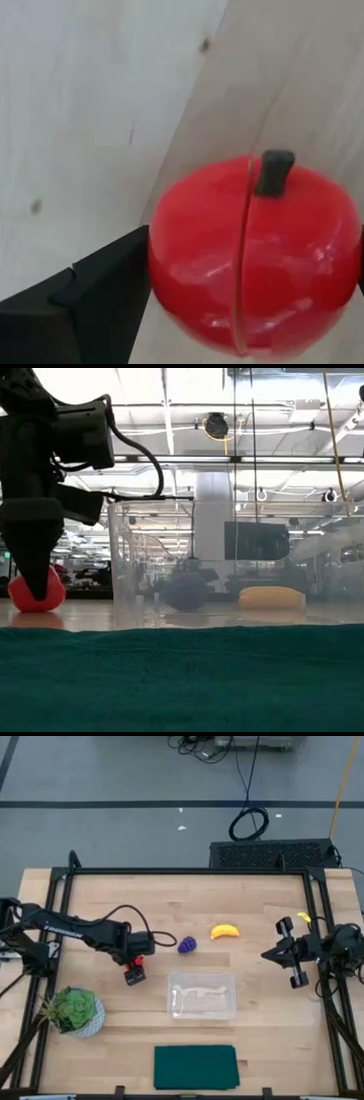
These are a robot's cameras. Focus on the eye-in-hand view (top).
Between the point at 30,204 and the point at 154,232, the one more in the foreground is the point at 154,232.
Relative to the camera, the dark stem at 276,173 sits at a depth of 79 mm.
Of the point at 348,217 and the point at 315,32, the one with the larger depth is the point at 315,32.
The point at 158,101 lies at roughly 115 mm from the camera.
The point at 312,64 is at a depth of 106 mm.
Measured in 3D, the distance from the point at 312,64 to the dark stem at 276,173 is 51 mm.
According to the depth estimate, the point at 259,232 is 76 mm from the camera.
